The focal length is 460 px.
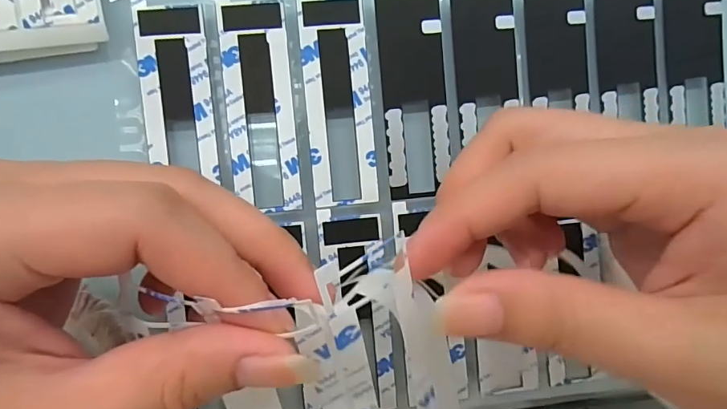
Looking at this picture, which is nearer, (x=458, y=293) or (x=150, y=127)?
(x=458, y=293)

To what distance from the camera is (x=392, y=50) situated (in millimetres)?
409

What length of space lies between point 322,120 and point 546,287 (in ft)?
0.371

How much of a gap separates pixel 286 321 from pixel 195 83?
114 mm

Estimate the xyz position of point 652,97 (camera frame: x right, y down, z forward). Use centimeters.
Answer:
(13.0, -4.9, 20.7)

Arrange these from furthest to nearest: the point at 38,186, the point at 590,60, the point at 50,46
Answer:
the point at 590,60, the point at 50,46, the point at 38,186

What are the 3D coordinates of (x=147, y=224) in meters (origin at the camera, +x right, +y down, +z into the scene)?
(-0.047, 0.004, 0.097)

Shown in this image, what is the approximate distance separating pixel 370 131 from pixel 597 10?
0.115 m

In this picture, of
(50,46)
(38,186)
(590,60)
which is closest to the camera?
(38,186)

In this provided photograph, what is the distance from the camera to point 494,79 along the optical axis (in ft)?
1.359

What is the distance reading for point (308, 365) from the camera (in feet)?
0.356

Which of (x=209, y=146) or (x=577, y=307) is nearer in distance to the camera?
(x=577, y=307)

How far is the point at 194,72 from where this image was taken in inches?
7.12

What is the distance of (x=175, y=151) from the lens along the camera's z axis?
0.184 m

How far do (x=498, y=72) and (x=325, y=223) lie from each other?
28.7 centimetres

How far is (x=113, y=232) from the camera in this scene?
93 mm

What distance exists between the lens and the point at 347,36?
187mm

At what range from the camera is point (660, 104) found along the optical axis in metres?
0.207

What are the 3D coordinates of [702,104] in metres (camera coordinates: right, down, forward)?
(0.155, -0.046, 0.212)

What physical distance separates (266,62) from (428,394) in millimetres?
139

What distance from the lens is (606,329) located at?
0.358 ft

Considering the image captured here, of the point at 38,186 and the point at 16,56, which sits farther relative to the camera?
the point at 16,56
